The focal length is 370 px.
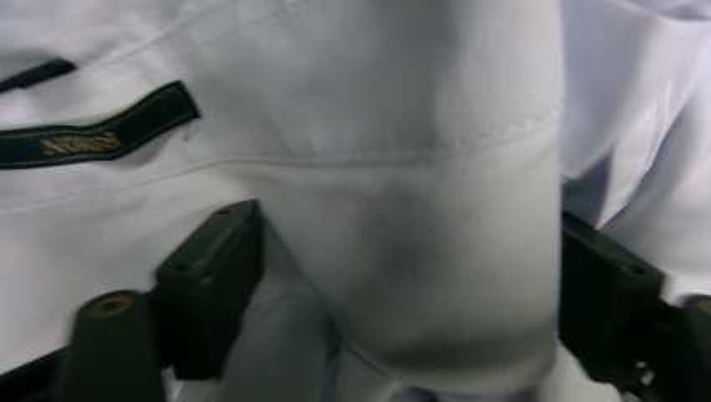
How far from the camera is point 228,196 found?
0.114m
